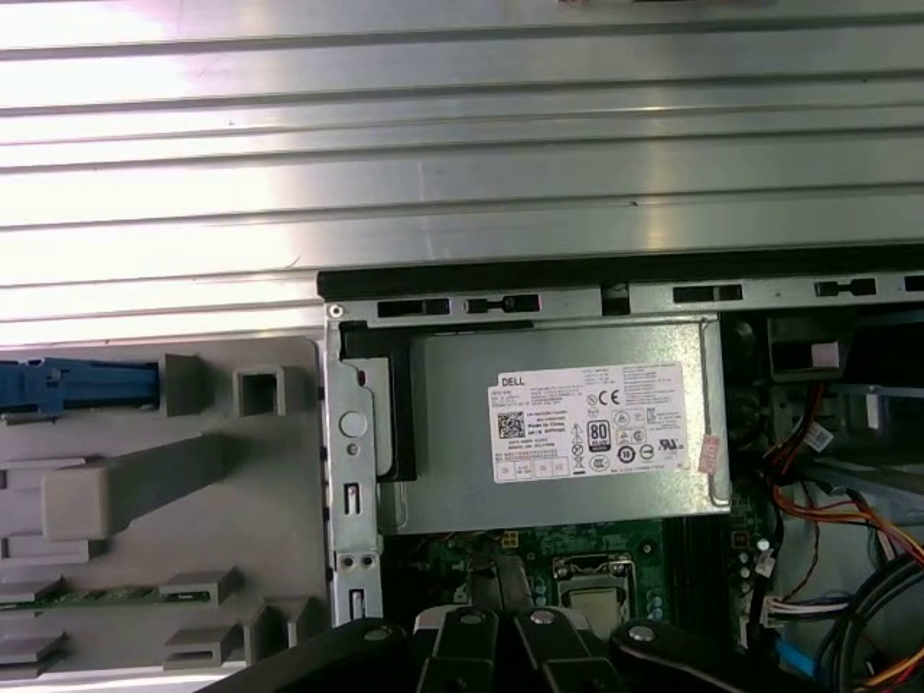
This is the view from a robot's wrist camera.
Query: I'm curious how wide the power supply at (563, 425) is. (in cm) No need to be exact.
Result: roughly 8 centimeters
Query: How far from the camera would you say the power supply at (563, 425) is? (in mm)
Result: roughly 222 millimeters
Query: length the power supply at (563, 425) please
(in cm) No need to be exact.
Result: roughly 12 centimeters
